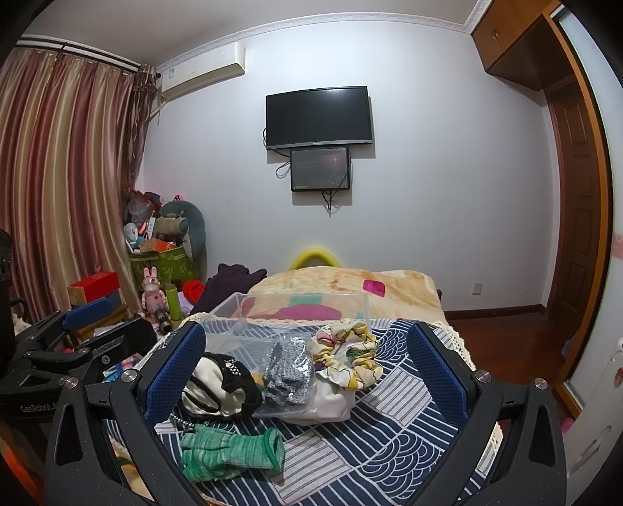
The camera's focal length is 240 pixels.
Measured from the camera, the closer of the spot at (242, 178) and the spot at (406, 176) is the spot at (406, 176).
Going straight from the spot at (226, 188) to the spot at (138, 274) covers 0.97m.
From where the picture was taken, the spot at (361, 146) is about 1.48m away.
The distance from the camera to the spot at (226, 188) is 1.75m.
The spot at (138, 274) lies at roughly 1.54m from the camera.
